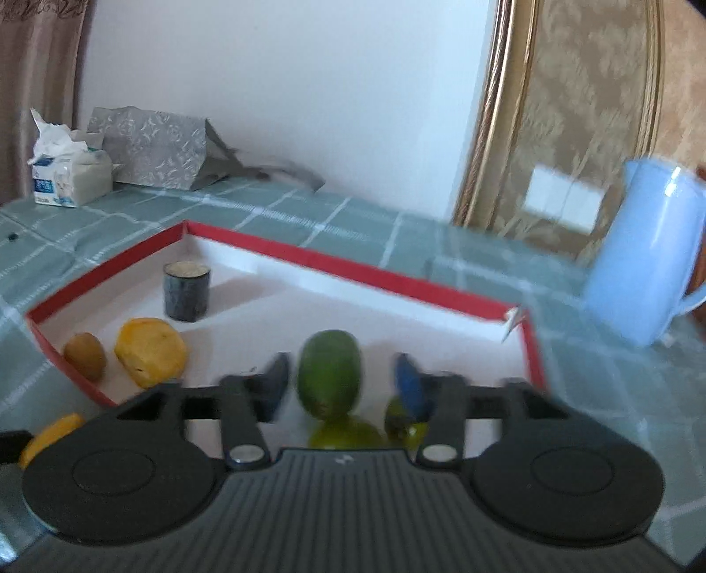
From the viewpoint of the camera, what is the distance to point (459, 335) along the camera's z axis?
24.9 centimetres

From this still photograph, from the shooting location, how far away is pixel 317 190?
56.1cm

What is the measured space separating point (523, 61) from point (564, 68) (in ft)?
0.30

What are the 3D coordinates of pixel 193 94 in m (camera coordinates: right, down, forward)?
(-0.381, -0.472, 0.683)

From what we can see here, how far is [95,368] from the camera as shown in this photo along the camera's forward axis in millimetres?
142

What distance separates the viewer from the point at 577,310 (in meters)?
0.34

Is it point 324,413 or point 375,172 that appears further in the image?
point 375,172

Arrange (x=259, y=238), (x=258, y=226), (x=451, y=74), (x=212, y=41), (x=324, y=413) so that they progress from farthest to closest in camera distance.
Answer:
1. (x=212, y=41)
2. (x=451, y=74)
3. (x=258, y=226)
4. (x=259, y=238)
5. (x=324, y=413)

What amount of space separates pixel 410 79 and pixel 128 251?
2.017ft

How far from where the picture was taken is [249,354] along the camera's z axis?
202mm

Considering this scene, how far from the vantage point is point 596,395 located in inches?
8.23

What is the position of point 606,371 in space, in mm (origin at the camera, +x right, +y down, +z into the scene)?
(260, 92, 238)

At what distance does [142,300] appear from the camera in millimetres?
225

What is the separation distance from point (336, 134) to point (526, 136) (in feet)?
1.29

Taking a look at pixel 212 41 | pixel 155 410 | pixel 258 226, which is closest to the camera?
pixel 155 410

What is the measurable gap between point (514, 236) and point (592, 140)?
0.27m

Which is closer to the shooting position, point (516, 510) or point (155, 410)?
point (516, 510)

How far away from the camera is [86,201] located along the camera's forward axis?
0.38 metres

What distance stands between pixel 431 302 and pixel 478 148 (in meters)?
0.41

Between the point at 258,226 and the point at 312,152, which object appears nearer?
the point at 258,226

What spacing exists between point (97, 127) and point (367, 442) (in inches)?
25.23

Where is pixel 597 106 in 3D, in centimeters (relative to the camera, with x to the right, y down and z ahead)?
(49.8, -33.7, 42.9)

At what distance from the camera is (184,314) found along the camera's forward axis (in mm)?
212
